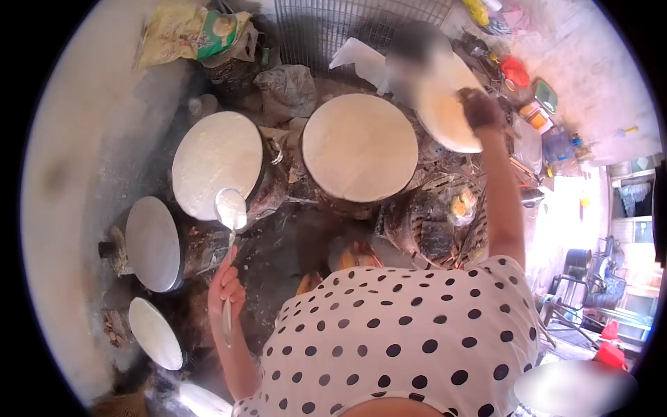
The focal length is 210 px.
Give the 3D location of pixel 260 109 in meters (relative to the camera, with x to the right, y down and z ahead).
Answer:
(-0.676, -0.834, 1.449)

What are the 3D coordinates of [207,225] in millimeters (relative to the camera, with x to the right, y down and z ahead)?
(-659, 54, 865)

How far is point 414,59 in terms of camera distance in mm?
646

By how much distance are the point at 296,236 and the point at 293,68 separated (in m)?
1.212

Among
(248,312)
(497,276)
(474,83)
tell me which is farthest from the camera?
(248,312)

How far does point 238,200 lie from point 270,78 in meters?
1.280

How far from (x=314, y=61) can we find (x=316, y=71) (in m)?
0.092

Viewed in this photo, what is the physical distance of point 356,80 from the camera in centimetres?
148.0

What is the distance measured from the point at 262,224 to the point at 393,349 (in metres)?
1.486

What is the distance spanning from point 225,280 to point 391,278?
0.314 metres

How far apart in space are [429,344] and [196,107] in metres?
1.660

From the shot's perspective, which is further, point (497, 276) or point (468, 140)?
point (468, 140)

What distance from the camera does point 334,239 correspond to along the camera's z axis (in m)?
1.464

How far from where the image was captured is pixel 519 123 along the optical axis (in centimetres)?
89.9

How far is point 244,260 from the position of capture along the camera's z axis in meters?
1.492

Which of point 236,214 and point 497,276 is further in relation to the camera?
point 236,214

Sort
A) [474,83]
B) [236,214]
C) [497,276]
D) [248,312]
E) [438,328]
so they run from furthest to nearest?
[248,312] > [474,83] > [236,214] > [497,276] > [438,328]

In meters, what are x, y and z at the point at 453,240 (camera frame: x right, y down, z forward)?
(0.426, 0.103, 0.759)

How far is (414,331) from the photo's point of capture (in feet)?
0.686

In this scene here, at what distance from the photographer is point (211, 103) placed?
3.759 ft

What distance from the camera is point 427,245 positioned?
0.748m

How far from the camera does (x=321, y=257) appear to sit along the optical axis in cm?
148.5

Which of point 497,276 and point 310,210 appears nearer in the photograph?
point 497,276
